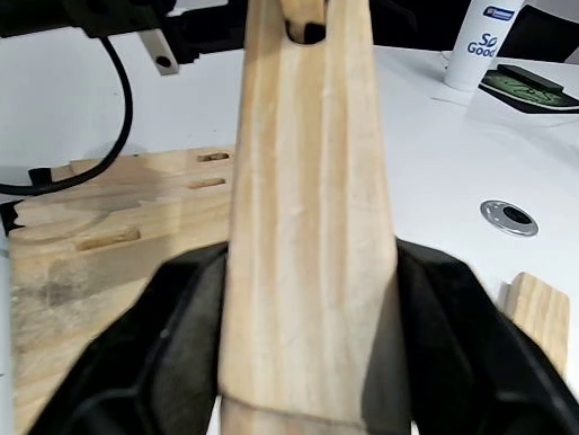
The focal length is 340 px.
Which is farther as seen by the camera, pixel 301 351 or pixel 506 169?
pixel 506 169

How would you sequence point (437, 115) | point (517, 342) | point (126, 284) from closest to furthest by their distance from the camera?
point (517, 342)
point (126, 284)
point (437, 115)

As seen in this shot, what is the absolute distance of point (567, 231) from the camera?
34.9cm

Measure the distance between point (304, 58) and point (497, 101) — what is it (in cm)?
70.9

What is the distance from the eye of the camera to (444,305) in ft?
0.19

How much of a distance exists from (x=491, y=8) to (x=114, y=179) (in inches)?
26.29

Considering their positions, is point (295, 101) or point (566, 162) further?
point (566, 162)

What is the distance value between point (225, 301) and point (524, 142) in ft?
1.97

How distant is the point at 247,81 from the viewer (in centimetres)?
10.3

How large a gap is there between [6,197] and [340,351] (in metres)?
0.30

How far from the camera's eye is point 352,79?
3.95 inches

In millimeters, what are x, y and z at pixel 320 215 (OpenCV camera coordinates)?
(8, 0, 84)

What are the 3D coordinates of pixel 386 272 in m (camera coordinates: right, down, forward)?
(0.022, 0.013, 0.077)

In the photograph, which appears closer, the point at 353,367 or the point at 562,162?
the point at 353,367

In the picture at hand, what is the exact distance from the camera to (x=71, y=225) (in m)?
0.22

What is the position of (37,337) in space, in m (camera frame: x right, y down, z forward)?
(-0.116, 0.056, 0.161)

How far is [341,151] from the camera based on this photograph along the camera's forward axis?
0.302ft

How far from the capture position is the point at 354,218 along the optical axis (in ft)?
0.27

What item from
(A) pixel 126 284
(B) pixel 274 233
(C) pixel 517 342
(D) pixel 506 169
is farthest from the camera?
(D) pixel 506 169

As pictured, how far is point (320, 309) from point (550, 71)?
1235 millimetres

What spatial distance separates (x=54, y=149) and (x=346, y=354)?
347mm

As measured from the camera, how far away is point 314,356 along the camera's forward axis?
0.07m

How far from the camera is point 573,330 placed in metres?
0.24
